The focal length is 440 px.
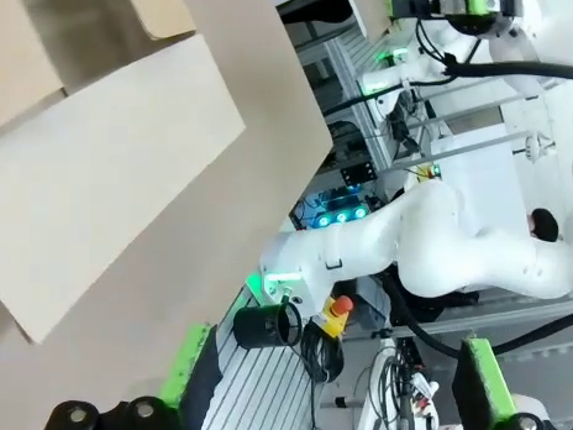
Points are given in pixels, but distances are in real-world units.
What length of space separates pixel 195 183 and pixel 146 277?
0.18 metres

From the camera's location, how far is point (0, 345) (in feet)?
1.06

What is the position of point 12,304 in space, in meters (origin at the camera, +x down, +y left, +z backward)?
(0.049, 0.162, -0.225)

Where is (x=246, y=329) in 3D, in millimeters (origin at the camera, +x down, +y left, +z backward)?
(160, 58, -613)

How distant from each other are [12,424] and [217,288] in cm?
34.4

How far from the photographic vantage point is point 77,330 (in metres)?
0.40

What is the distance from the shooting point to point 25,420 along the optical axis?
31.4 centimetres

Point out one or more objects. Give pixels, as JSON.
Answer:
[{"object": "box", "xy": [84, 163]}]

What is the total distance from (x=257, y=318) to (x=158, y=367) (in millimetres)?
181

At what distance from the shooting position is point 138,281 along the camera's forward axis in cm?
49.2

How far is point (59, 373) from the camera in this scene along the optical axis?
36.3 cm

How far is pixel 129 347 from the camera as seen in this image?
44.4 cm

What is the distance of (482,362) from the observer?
4.40 inches

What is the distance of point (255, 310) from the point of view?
0.63m

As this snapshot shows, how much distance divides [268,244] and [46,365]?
45.3cm
